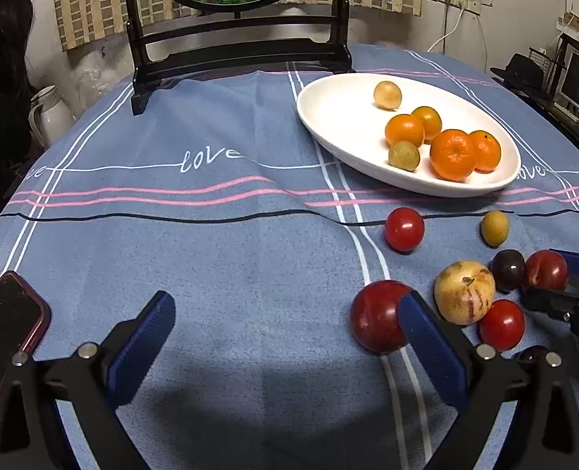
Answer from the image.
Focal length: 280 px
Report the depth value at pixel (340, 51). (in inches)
15.0 in
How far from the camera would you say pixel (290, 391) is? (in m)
0.124 m
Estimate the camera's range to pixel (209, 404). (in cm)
11.8 cm
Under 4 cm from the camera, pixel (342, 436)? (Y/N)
N
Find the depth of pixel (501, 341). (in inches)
4.6 in
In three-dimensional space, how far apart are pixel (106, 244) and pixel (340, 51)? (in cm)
43.2 cm
